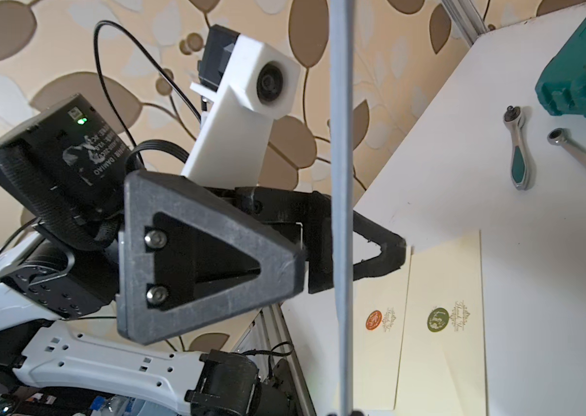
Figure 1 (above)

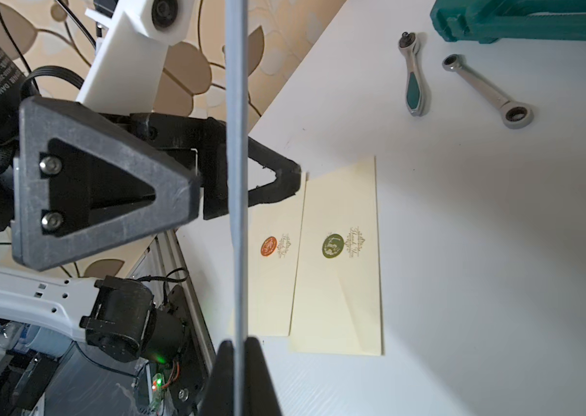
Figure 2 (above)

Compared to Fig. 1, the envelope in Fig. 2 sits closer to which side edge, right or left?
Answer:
Left.
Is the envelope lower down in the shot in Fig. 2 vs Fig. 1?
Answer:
No.
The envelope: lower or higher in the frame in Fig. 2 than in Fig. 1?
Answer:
Higher.
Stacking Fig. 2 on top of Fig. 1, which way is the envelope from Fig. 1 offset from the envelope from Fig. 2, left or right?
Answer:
Right.
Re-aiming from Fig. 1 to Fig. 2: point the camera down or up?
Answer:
Down.
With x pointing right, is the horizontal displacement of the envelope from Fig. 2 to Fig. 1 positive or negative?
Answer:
Positive.
